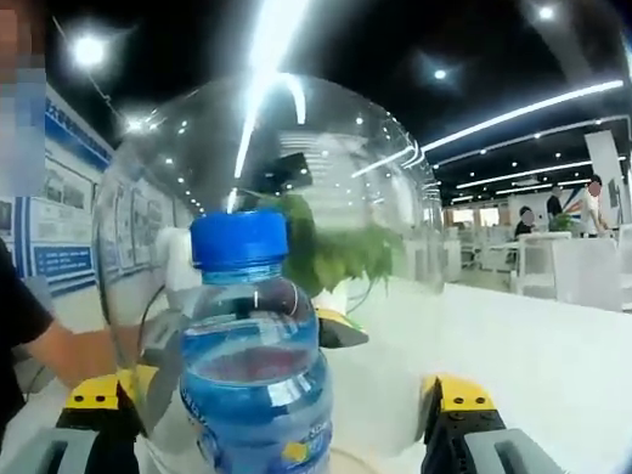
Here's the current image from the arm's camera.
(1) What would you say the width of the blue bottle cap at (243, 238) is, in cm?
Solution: Around 2 centimetres, I'd say.
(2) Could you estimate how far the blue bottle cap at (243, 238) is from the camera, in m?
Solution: The depth is 0.09 metres.
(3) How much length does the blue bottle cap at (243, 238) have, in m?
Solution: About 0.04 metres.
